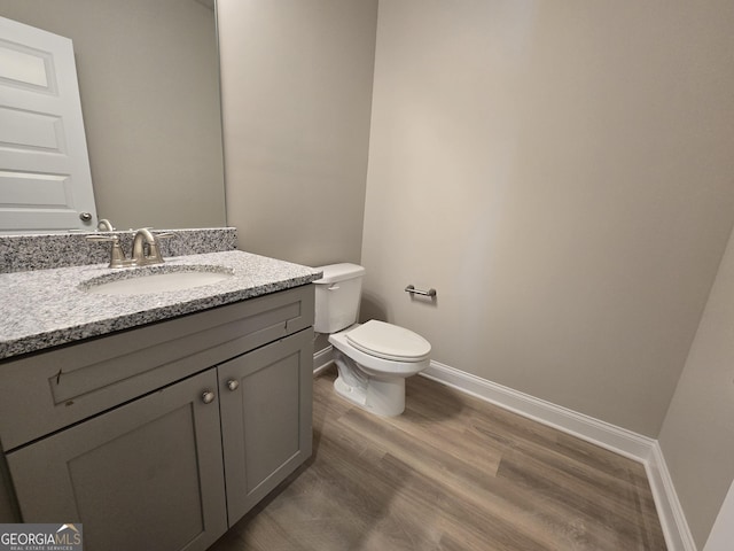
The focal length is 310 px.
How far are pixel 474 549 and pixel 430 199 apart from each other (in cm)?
163

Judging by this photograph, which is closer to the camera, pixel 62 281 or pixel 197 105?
pixel 62 281

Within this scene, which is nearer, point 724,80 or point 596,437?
point 724,80

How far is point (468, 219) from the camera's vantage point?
5.75ft

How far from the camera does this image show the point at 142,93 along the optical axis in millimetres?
1065

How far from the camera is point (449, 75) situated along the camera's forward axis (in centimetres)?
169

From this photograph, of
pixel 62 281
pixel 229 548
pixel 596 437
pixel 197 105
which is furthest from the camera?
pixel 596 437

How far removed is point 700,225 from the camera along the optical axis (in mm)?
1237

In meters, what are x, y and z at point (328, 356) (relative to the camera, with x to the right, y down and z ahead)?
(-0.27, 0.56, 2.12)

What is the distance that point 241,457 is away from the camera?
970 millimetres

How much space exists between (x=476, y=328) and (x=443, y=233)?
611 millimetres

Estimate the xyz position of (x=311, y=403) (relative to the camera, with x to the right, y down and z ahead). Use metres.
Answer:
(-0.22, 0.50, 1.20)

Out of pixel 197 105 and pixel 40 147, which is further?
pixel 197 105

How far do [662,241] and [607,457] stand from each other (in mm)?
1063

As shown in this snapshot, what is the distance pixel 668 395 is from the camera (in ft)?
4.55

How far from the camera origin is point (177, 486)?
814 millimetres

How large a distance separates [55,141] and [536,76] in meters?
1.91

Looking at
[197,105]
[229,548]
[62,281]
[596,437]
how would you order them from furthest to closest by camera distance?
[596,437] > [197,105] > [229,548] > [62,281]

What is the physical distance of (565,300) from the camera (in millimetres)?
1556

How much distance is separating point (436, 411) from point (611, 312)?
102cm

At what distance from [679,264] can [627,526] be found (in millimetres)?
1065

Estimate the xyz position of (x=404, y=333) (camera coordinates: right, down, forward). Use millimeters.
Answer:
(211, 328, 1728)

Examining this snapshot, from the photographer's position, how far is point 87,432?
2.07 ft
